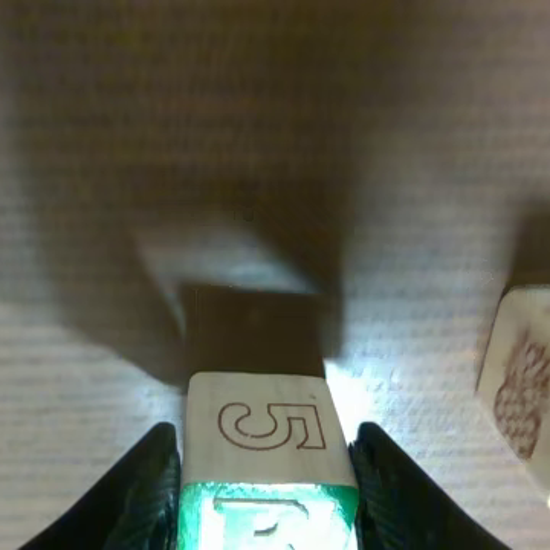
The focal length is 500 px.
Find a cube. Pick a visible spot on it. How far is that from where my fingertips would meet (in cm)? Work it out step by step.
Where the fingertips would meet: at (255, 451), depth: about 9.5 cm
Cube: at (268, 475), depth: about 8.0 cm
Forward = object depth - fingertip depth = 8.0 - 9.5 = -1.5 cm
Right of the fingertips: about 0.2 cm
Down from the fingertips: about -0.2 cm
Total distance = sqrt(forward^2 + right^2 + down^2) = sqrt((-1.5)^2 + 0.2^2 + (-0.2)^2) = 1.5 cm
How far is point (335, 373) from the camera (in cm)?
10.8
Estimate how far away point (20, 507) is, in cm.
11.9
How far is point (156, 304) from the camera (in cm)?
9.9
